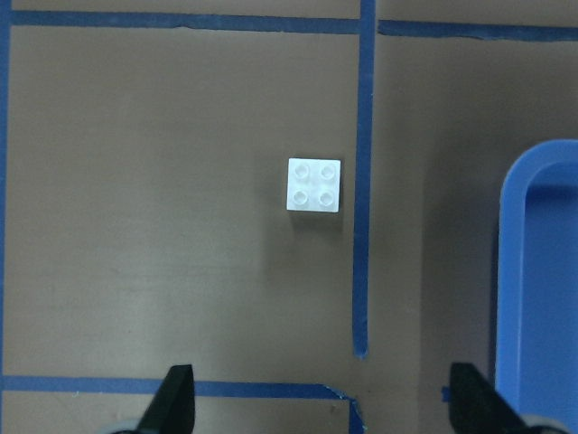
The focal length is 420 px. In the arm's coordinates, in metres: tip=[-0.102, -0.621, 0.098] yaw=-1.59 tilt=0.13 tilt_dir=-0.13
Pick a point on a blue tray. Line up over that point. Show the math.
Blue tray: at (536, 356)
Where the gripper would land: (309, 308)
Gap right in the picture ~ 0.149 m
Gap up in the picture ~ -0.034 m
Picture right, in the arm's axes = (cos(yaw), sin(yaw)) = (cos(-1.59), sin(-1.59)) = (-0.019, -1.000)
Picture up, in the arm's axes = (-sin(yaw), cos(yaw)) = (1.000, -0.019)
Move = gap right * picture right + gap up * picture up = 0.149 * (-0.019, -1.000) + (-0.034) * (1.000, -0.019) = (-0.037, -0.148) m
Target = tip + move = (-0.102, -0.621) + (-0.037, -0.148) = (-0.139, -0.769) m
Distance to move = sqrt((-0.037)**2 + (-0.148)**2) = 0.153 m
Lined up already (within 0.02 m)? 0.153 >= 0.02, so no
